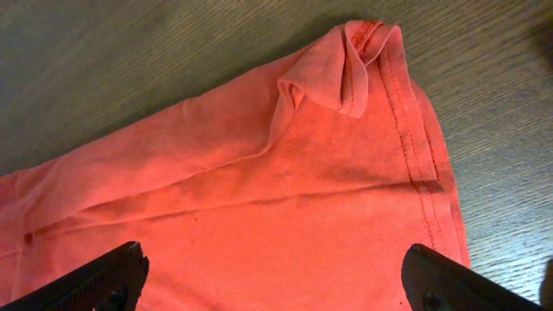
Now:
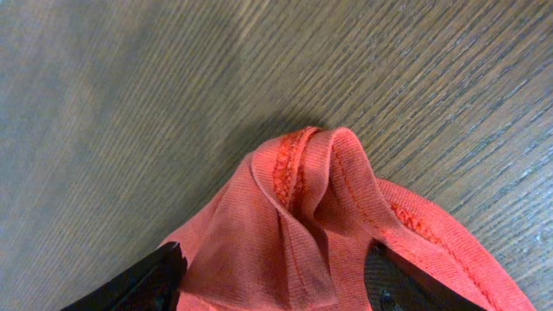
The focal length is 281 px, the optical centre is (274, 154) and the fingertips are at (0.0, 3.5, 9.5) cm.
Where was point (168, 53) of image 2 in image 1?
out of view
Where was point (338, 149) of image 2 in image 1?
[389, 39]
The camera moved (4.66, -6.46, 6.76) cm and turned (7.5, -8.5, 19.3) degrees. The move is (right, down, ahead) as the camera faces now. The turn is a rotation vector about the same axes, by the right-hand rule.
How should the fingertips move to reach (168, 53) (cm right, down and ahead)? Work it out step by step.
In image 1: out of view, so can't triangulate
Depth by eye ≈ 12.6 cm
Right of the camera = (x − centre x) × depth ÷ focal length = (168 − 274) × 12.6 ÷ 281 = -4.8 cm
Down from the camera = (y − centre y) × depth ÷ focal length = (53 − 154) × 12.6 ÷ 281 = -4.5 cm
From the fingertips = (right, down, depth) − fingertips = (-4.8, -4.5, 12.6) − (0.0, 3.5, 9.5) = (-4.8, -8.0, 3.1) cm
If I closed now, would that point be between the fingertips? no
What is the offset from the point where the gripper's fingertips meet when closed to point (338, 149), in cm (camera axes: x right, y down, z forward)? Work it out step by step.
In image 1: (389, 39)
Lens distortion: small
With the camera's turn undone = (389, 39) rotated by (-7.5, 8.5, -19.3) degrees = (392, 36)
Parallax in y = 36 − 149 = -113 px
Pixels from centre = 36 − 154 = -118 px
Depth = (focal length × move down − pixels from centre × move ahead) ÷ parallax = (281 × (-6.46) − (-118) × 6.76) ÷ (-113) = (-1815.26 − (-797.68)) ÷ (-113) = -1017.58 ÷ (-113) = 9.0 cm
Right of the camera = (x − centre x) × depth ÷ focal length = (338 − 274) × 9.0 ÷ 281 = 2.0 cm
Down from the camera = (y − centre y) × depth ÷ focal length = (149 − 154) × 9.0 ÷ 281 = -0.2 cm
From the fingertips = (right, down, depth) − fingertips = (2.0, -0.2, 9.0) − (0.0, 3.5, 9.5) = (2.0, -3.7, -0.5) cm
If I closed now, would that point be between the fingertips? no
